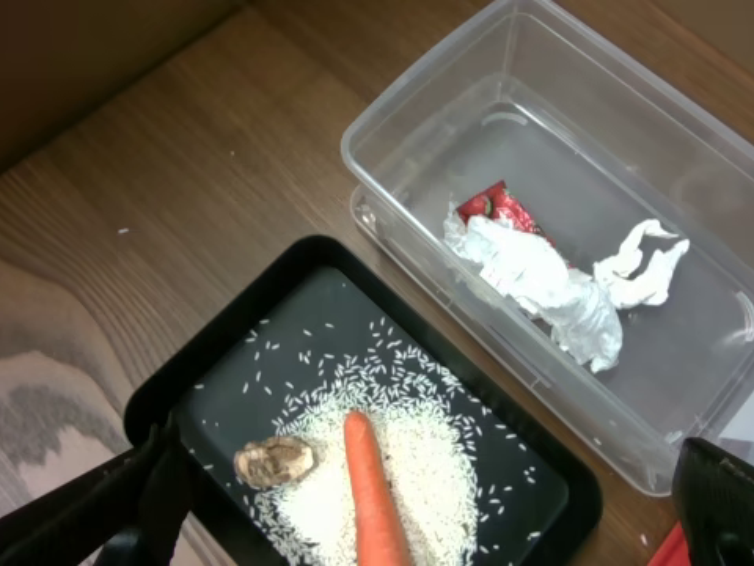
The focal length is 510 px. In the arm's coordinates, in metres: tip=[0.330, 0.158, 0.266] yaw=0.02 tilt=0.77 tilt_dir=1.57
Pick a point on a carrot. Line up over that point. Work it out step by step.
Carrot: at (373, 536)
Where the gripper would land: (420, 455)
Error right in the picture ≈ -0.029 m
Error up in the picture ≈ -0.047 m
Picture right, in the arm's axes = (cos(yaw), sin(yaw)) = (cos(0.02), sin(0.02)) = (1.000, 0.020)
Picture up, in the arm's axes = (-sin(yaw), cos(yaw)) = (-0.020, 1.000)
Move = error right · picture right + error up · picture up = -0.029 · (1.000, 0.020) + (-0.047) · (-0.020, 1.000) = (-0.028, -0.048) m
New position = tip + move = (0.330, 0.158) + (-0.028, -0.048) = (0.302, 0.110) m
Distance to move = √((-0.028)² + (-0.048)²) = 0.056 m
Already lined up (within 0.02 m)? 0.056 ≥ 0.02, so no
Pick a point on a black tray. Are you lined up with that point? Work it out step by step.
Black tray: at (316, 290)
Where the gripper would land: (420, 455)
Error right in the picture ≈ -0.082 m
Error up in the picture ≈ 0.121 m
Picture right, in the arm's axes = (cos(yaw), sin(yaw)) = (cos(0.02), sin(0.02)) = (1.000, 0.020)
Picture up, in the arm's axes = (-sin(yaw), cos(yaw)) = (-0.020, 1.000)
Move = error right · picture right + error up · picture up = -0.082 · (1.000, 0.020) + 0.121 · (-0.020, 1.000) = (-0.084, 0.119) m
New position = tip + move = (0.330, 0.158) + (-0.084, 0.119) = (0.246, 0.277) m
Distance to move = √((-0.084)² + 0.119²) = 0.146 m
Lined up (within 0.02 m)? 0.146 ≥ 0.02, so no
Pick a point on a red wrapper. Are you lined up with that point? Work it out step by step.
Red wrapper: at (495, 205)
Where the gripper would land: (420, 455)
Error right in the picture ≈ 0.055 m
Error up in the picture ≈ 0.184 m
Picture right, in the arm's axes = (cos(yaw), sin(yaw)) = (cos(0.02), sin(0.02)) = (1.000, 0.020)
Picture up, in the arm's axes = (-sin(yaw), cos(yaw)) = (-0.020, 1.000)
Move = error right · picture right + error up · picture up = 0.055 · (1.000, 0.020) + 0.184 · (-0.020, 1.000) = (0.051, 0.185) m
New position = tip + move = (0.330, 0.158) + (0.051, 0.185) = (0.381, 0.343) m
Distance to move = √(0.051² + 0.185²) = 0.192 m
Lined up (within 0.02 m)? 0.192 ≥ 0.02, so no
